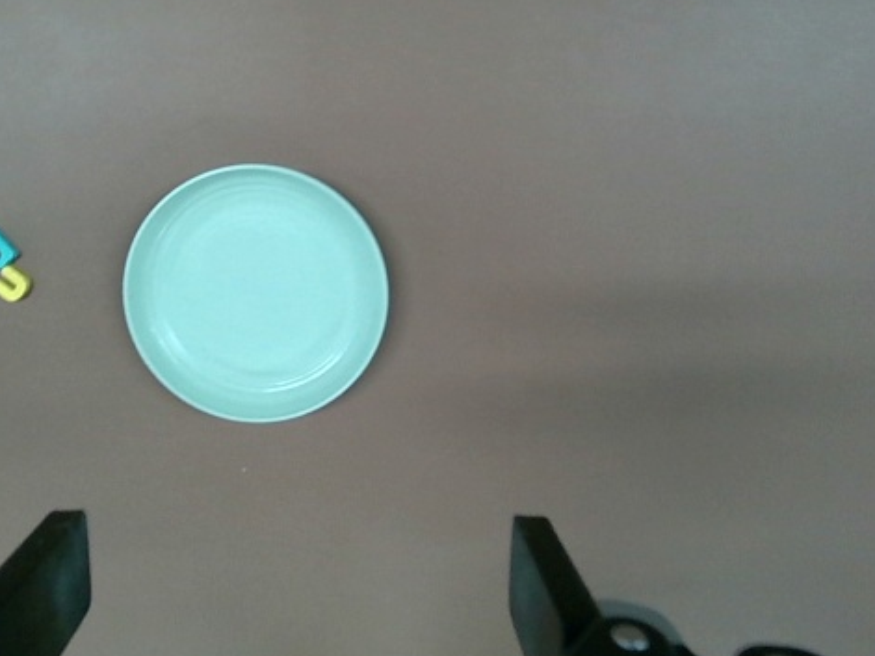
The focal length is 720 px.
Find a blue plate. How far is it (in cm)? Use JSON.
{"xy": [257, 294], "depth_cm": 56.1}
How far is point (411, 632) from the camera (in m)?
0.616
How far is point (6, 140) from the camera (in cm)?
54.6
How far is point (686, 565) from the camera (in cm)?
60.2
